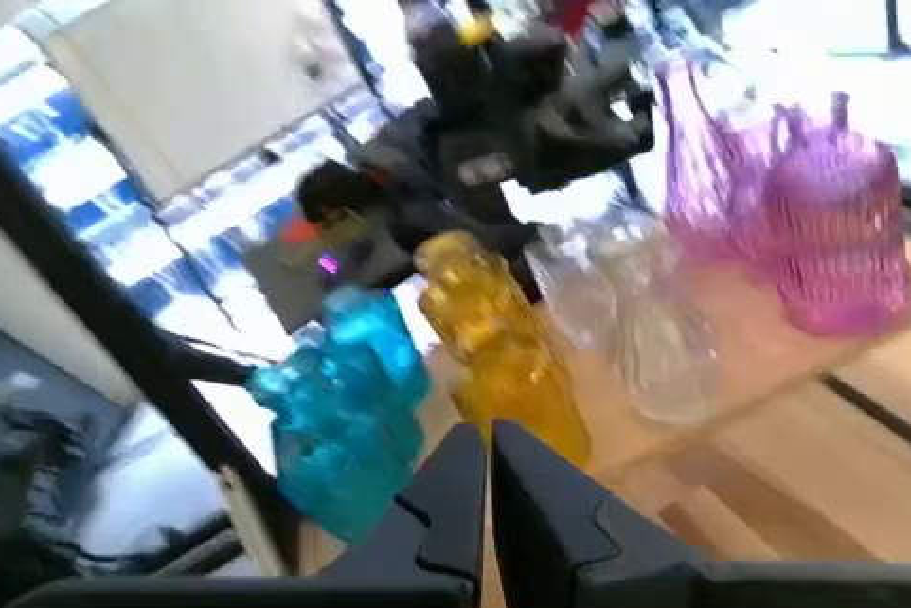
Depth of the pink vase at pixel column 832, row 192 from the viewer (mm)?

315

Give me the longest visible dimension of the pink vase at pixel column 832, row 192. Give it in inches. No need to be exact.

4

